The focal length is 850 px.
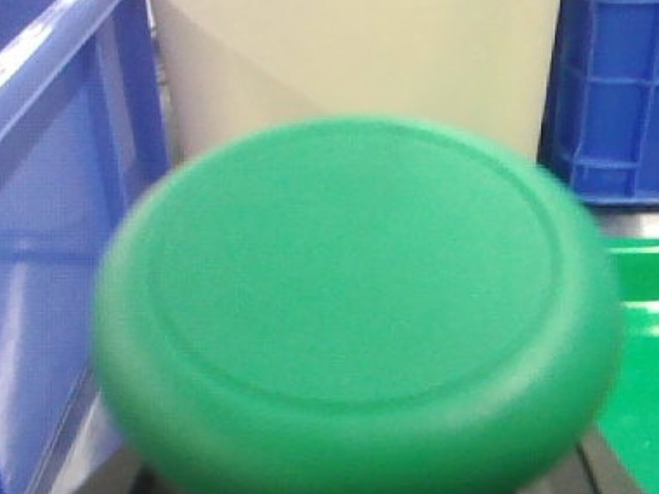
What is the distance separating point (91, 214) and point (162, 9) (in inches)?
4.65

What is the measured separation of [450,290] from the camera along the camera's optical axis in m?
0.07

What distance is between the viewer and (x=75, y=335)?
42.3 centimetres

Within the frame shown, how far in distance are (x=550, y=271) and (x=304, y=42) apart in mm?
403

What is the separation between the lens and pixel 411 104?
18.78 inches

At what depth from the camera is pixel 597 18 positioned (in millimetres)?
480

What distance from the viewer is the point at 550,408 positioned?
0.06 metres

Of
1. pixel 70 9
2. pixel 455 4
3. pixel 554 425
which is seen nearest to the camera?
pixel 554 425

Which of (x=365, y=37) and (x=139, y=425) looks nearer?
(x=139, y=425)

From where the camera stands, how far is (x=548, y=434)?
6.2cm

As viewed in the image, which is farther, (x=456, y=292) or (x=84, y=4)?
(x=84, y=4)

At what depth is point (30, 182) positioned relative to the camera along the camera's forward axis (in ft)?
1.18

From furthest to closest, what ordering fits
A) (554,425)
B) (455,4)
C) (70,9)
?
(455,4) → (70,9) → (554,425)

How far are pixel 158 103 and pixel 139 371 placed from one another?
0.47 metres

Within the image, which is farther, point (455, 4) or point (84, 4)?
point (455, 4)

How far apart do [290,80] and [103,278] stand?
0.41 m

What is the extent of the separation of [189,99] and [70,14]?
10.6 cm

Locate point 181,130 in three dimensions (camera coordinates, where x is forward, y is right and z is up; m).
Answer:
(0.512, -0.088, 0.069)

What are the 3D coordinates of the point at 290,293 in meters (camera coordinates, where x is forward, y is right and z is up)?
(0.069, -0.003, -0.004)

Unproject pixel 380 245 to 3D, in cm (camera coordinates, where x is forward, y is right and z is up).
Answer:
(7.2, 0.4, 0.0)

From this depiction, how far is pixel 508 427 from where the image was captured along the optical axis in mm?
61

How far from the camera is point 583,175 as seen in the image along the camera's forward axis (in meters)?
0.53
